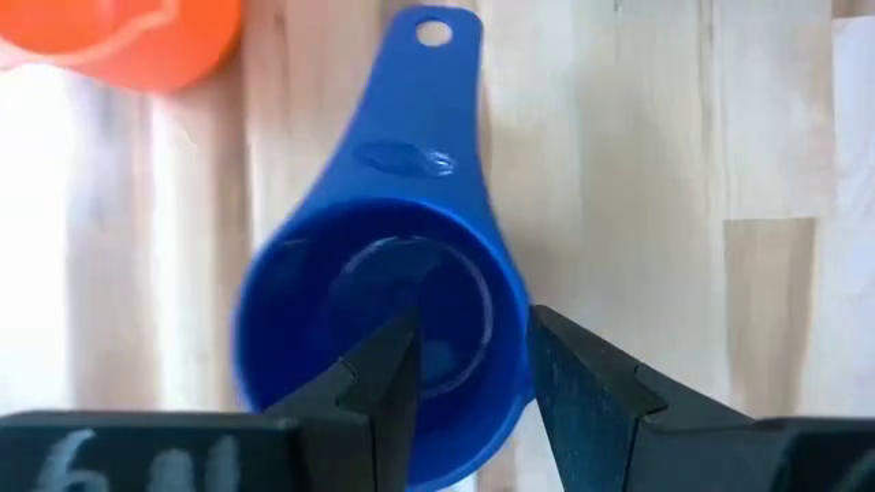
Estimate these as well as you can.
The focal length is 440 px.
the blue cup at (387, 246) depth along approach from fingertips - 5.4 centimetres
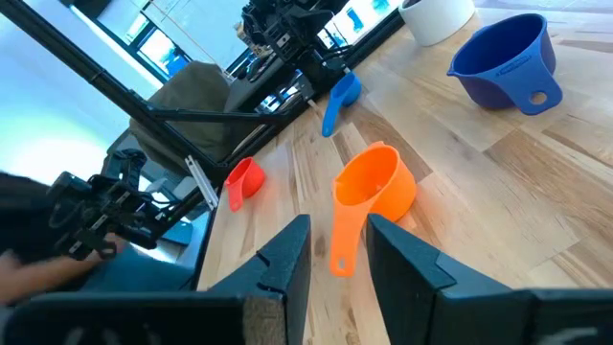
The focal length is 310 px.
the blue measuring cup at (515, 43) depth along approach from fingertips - 24.4 centimetres
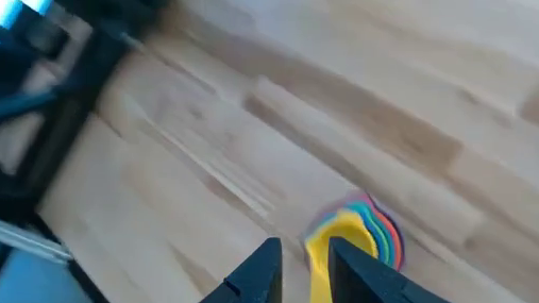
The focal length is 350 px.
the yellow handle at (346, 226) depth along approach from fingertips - 15.8 centimetres
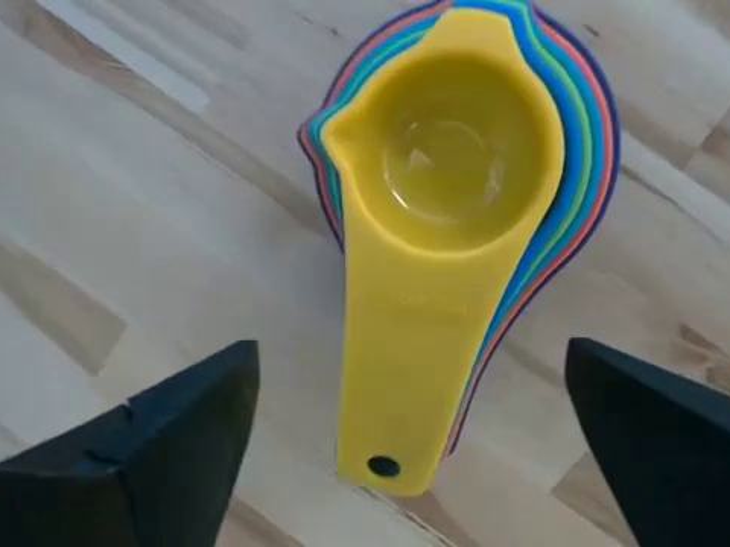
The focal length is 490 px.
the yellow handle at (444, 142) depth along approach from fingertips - 4.1 centimetres
